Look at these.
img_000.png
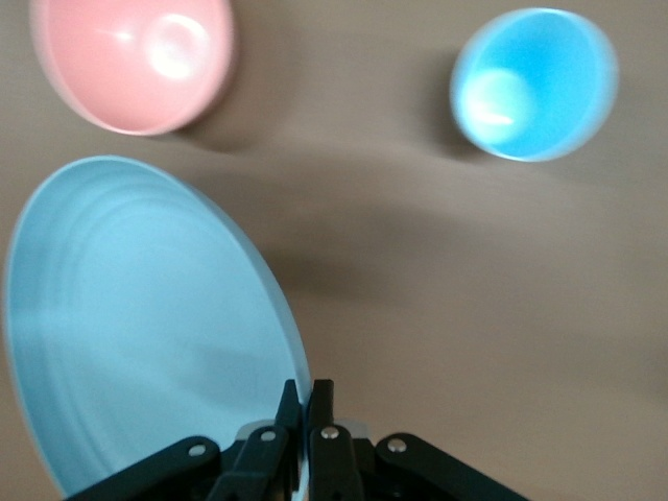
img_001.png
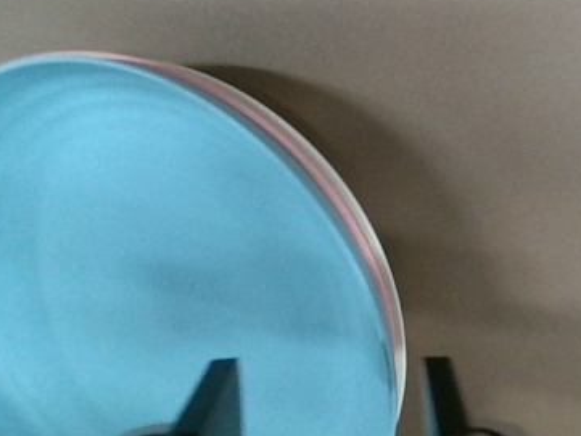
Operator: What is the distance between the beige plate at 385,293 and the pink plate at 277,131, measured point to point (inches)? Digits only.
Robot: 2.3
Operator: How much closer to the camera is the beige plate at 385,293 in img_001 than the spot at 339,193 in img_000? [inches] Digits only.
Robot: 5.4
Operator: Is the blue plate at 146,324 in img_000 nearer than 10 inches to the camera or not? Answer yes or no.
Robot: yes
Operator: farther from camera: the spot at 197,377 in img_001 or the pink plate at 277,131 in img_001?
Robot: spot at 197,377 in img_001
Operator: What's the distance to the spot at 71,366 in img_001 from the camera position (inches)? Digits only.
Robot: 10.3
